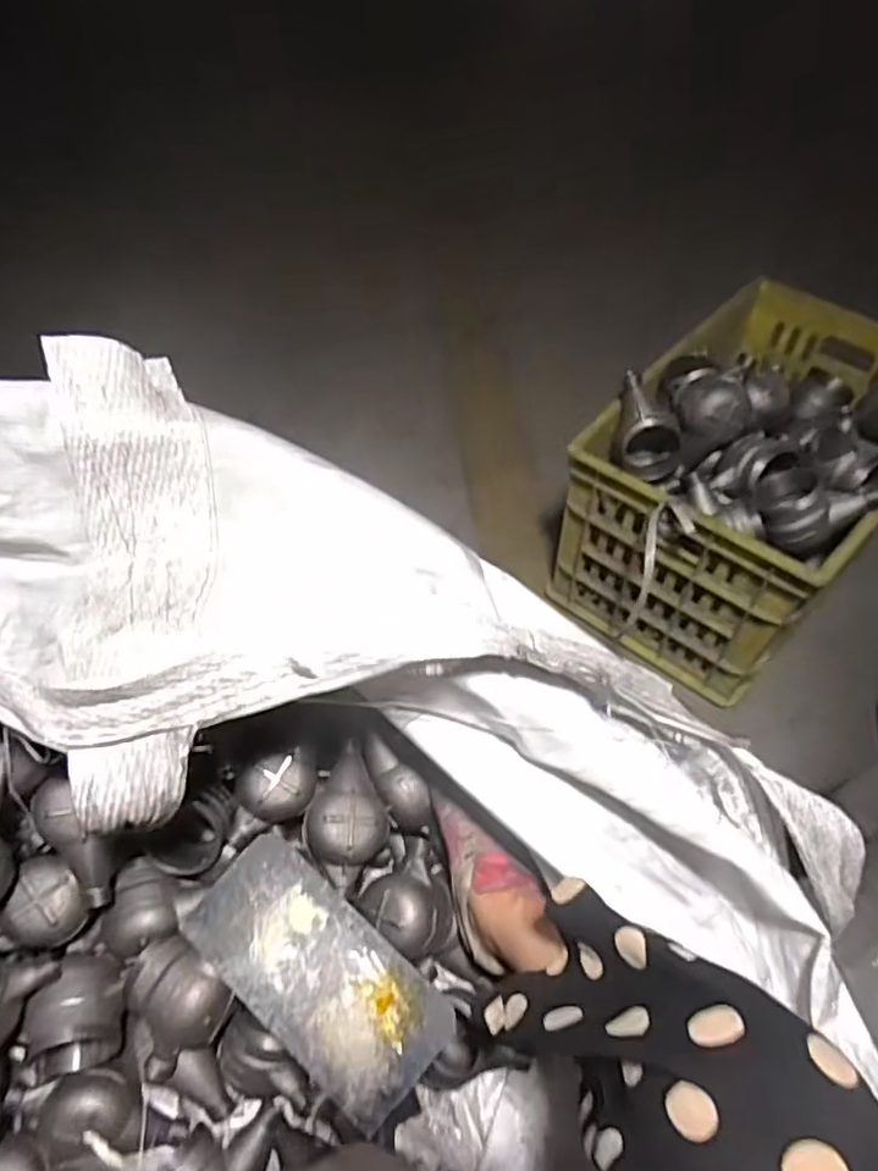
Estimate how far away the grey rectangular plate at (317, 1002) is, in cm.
60.9
